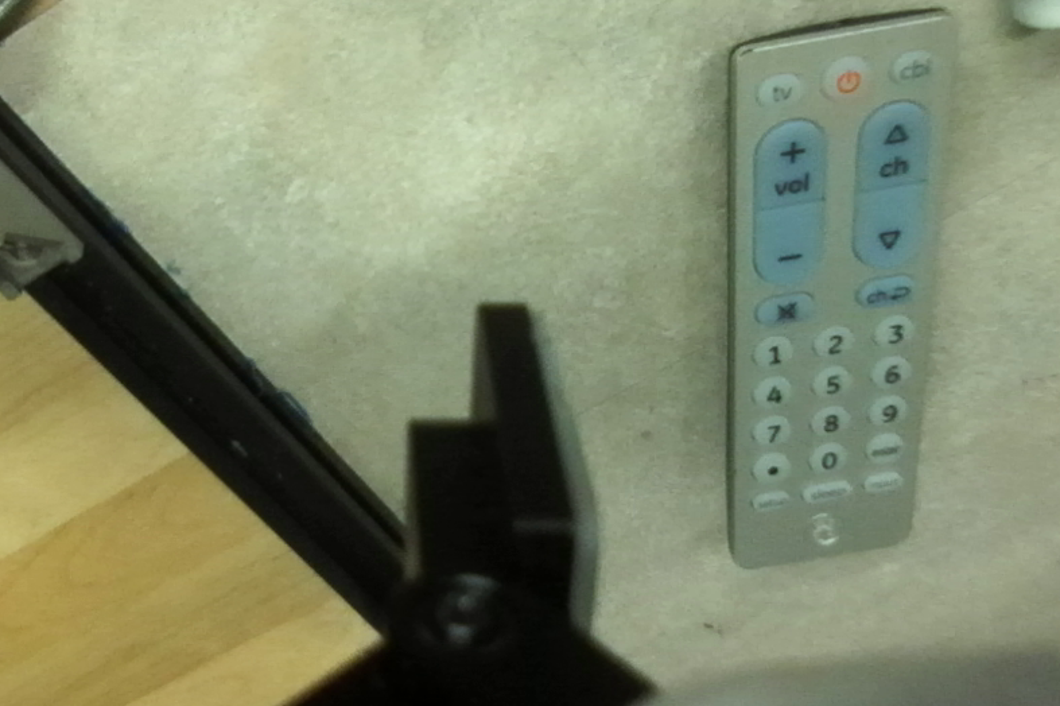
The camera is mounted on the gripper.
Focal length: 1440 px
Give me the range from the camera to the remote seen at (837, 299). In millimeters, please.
336 mm from the camera.
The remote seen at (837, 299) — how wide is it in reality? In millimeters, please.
Best guess: 49 mm.
